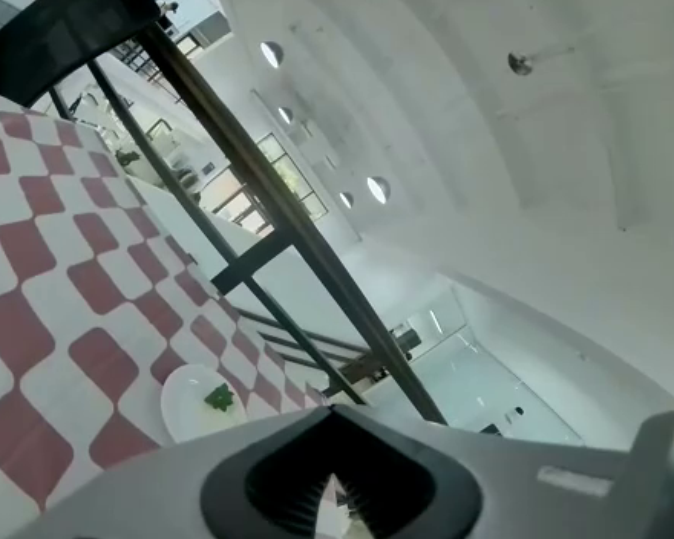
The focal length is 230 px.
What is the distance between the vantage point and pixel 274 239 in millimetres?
638

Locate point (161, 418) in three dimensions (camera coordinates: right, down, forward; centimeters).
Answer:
(-22.7, 18.9, 21.4)

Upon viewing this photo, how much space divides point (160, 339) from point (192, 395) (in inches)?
4.16

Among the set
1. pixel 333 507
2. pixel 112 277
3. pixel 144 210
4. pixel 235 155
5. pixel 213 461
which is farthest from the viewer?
pixel 235 155

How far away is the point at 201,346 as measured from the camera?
1.236 ft

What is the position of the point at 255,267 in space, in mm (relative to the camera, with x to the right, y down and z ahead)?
(-238, -10, 650)

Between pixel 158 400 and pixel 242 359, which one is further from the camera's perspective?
pixel 242 359

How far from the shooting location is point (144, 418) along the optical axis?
7.61 inches

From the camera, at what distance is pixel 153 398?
22.4 cm

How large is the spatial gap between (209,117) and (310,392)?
838 mm

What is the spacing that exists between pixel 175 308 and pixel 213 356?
0.118 m

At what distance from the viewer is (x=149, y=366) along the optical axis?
0.250 metres

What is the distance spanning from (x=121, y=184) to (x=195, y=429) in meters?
0.564

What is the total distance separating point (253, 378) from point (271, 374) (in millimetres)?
82

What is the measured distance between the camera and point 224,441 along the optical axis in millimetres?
65

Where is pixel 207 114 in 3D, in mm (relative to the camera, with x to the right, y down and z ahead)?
(-334, -426, 515)

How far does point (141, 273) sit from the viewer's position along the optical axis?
344mm

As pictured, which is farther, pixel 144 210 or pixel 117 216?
pixel 144 210

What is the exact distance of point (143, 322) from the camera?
0.946ft

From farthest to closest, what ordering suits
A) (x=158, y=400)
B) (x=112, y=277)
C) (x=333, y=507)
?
(x=333, y=507)
(x=112, y=277)
(x=158, y=400)

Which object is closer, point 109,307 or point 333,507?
point 109,307

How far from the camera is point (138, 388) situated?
0.702ft

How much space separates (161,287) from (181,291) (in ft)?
0.163
